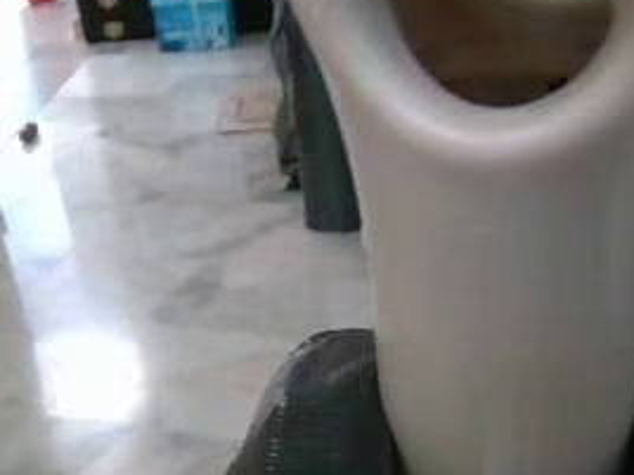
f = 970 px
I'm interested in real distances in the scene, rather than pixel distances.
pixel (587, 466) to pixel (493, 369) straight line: 13 mm
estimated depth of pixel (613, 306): 64 mm
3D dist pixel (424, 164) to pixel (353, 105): 7 mm
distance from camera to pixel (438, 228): 62 mm
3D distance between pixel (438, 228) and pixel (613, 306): 13 mm
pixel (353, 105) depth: 64 mm
